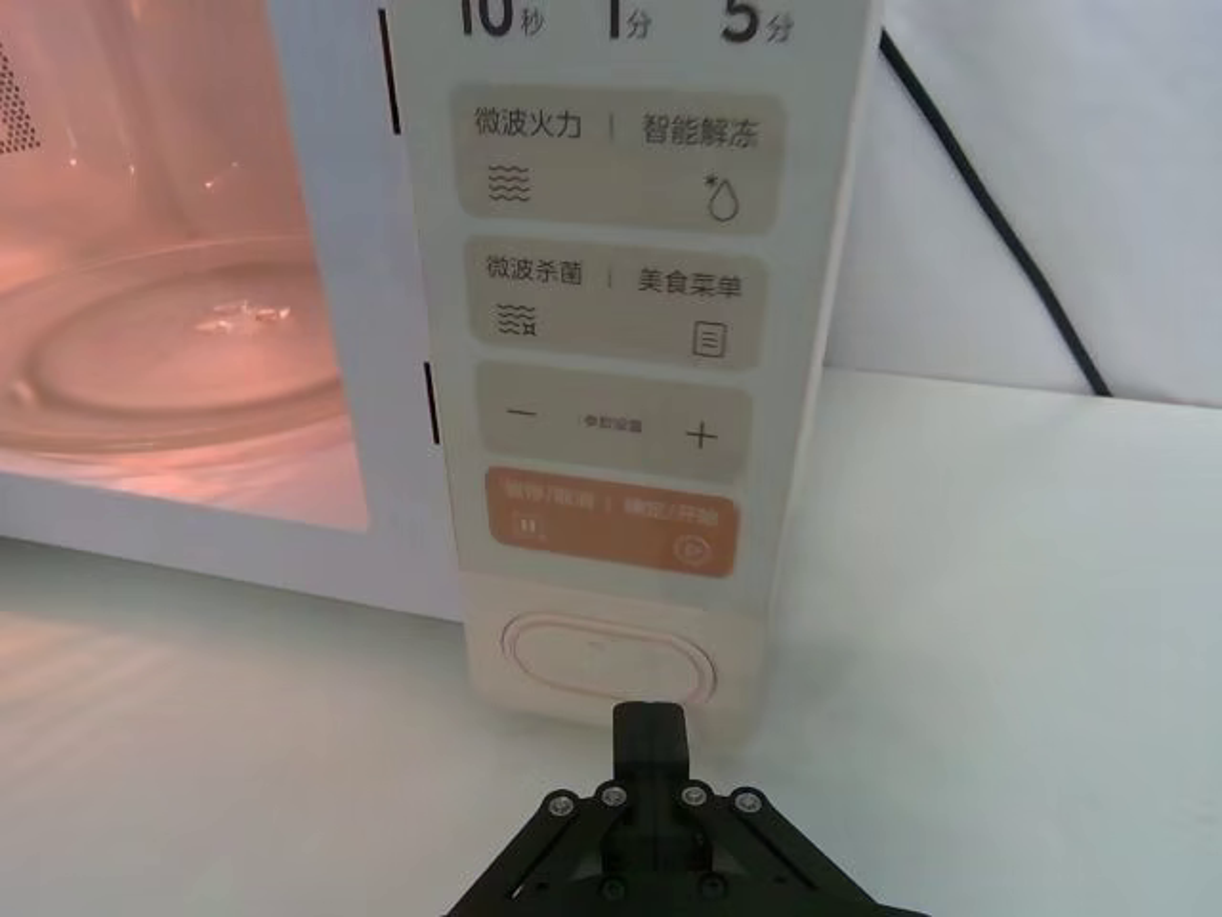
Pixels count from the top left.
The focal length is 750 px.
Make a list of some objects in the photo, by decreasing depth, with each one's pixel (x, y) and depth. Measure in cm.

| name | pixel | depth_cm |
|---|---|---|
| round glass turntable plate | [174, 348] | 35.1 |
| white microwave oven | [508, 319] | 15.1 |

